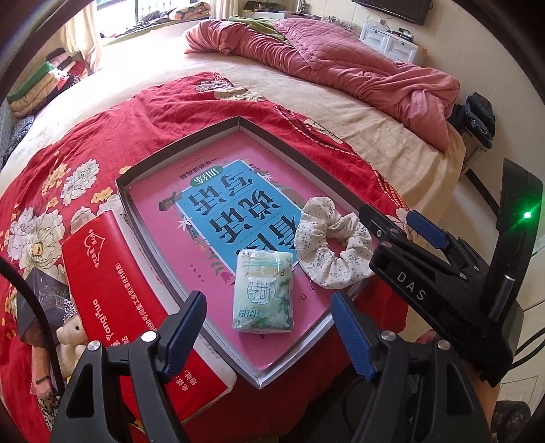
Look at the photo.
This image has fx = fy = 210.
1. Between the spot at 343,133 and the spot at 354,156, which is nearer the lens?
the spot at 354,156
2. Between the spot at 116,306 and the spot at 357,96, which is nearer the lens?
the spot at 116,306
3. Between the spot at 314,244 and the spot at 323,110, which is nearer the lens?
the spot at 314,244
